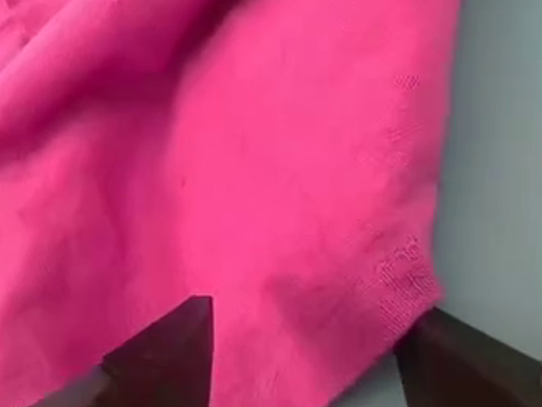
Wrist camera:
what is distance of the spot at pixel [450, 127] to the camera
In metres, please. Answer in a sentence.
In camera coordinates, the spot at pixel [450, 127] has a depth of 0.148 m.
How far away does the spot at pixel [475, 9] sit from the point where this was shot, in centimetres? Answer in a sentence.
Relative to the camera, the spot at pixel [475, 9] sits at a depth of 15.8 cm.
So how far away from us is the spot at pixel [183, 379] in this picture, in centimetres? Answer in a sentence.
The estimated depth of the spot at pixel [183, 379] from the camera is 7.7 cm.
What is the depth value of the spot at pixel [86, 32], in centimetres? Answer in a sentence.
The spot at pixel [86, 32] appears at a camera distance of 17.4 cm.
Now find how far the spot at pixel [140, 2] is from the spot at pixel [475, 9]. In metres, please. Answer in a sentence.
The vector from the spot at pixel [475, 9] to the spot at pixel [140, 2] has a length of 0.102 m.
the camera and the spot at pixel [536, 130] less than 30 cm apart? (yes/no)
Yes
